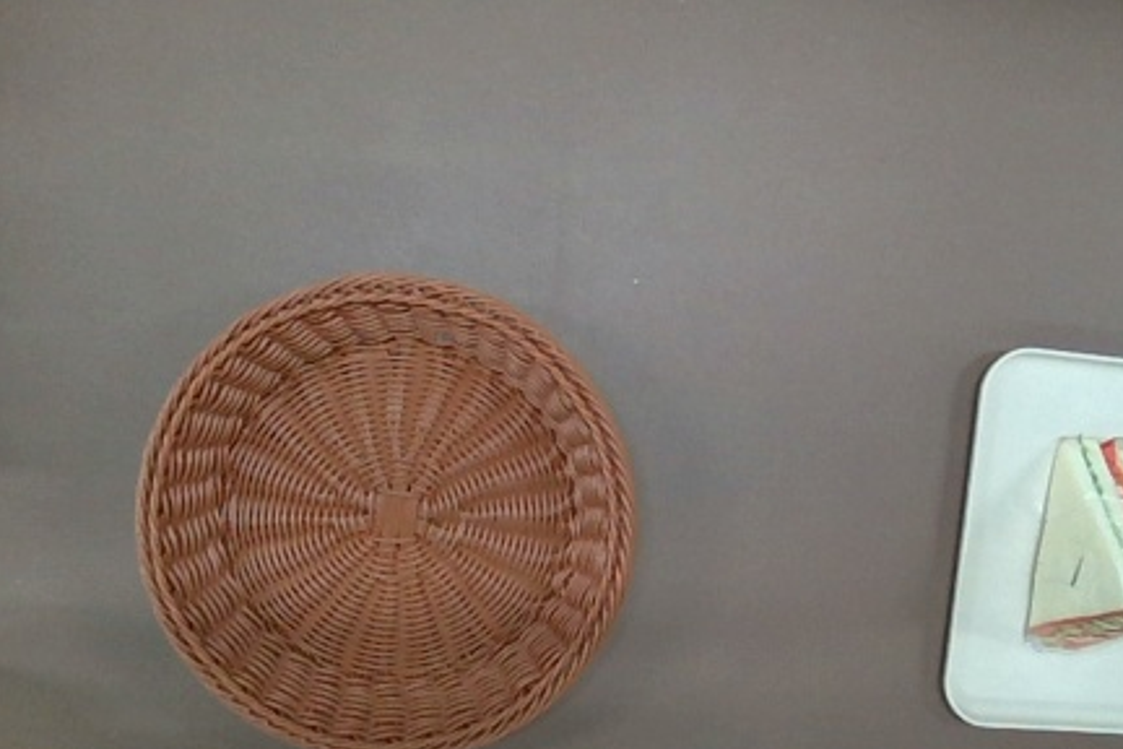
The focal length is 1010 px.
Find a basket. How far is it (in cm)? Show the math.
Location: (388, 495)
Endpoints: (139, 518), (632, 518)
Span in pixels = 632 − 139 = 493 px
Physical span ≈ 28.8 cm
Depth = focal length × physical span / span in pixels = 1010 × 28.8 / 493 = 59.0 cm
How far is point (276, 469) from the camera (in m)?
0.631
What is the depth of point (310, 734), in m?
0.606
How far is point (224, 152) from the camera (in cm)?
62.3
